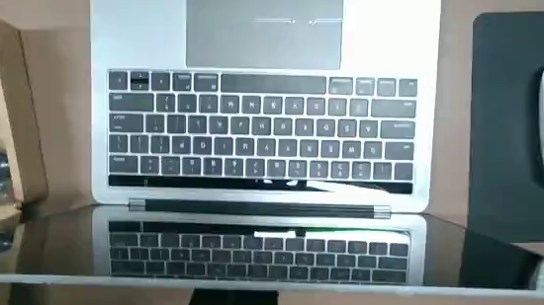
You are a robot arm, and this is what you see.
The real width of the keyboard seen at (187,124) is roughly 0.09 meters.
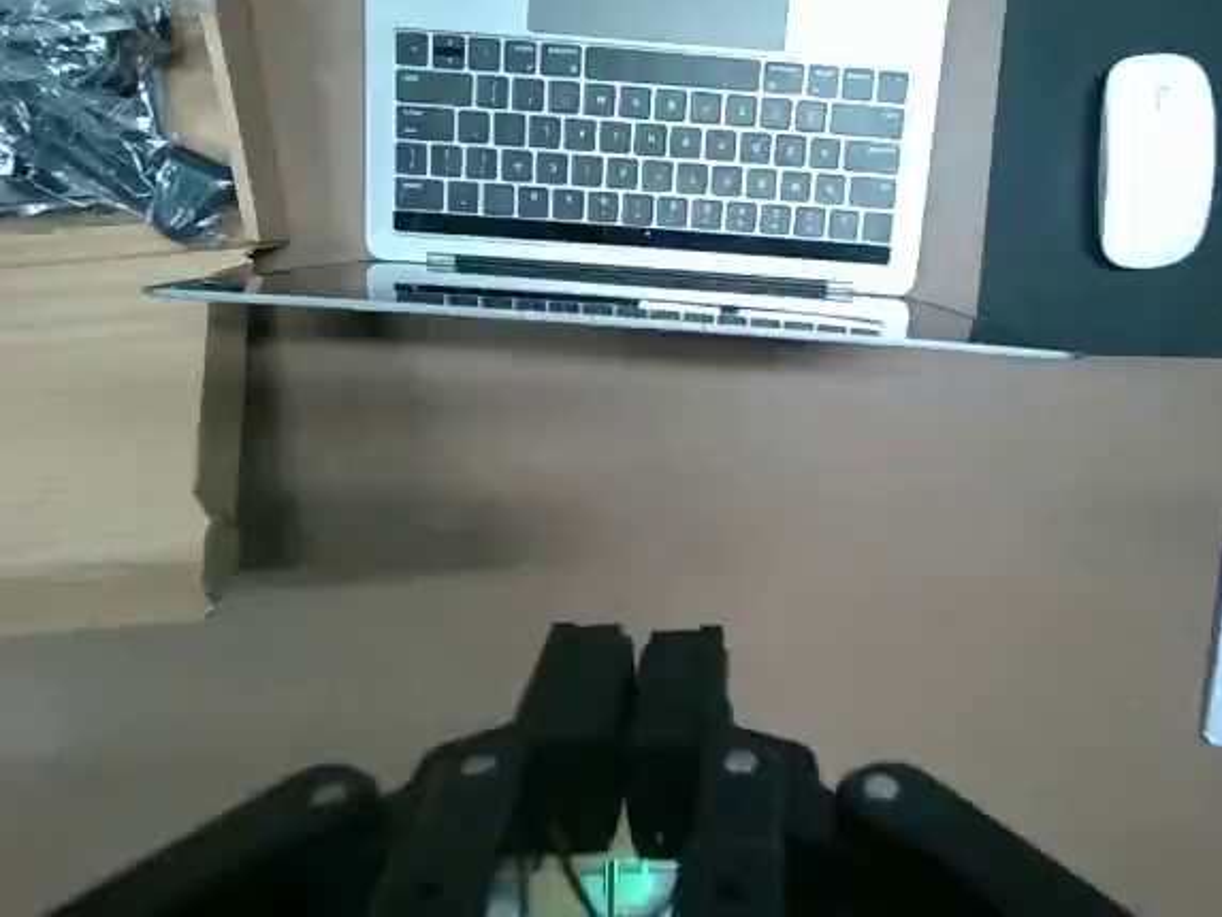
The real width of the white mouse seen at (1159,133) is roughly 0.06 meters.
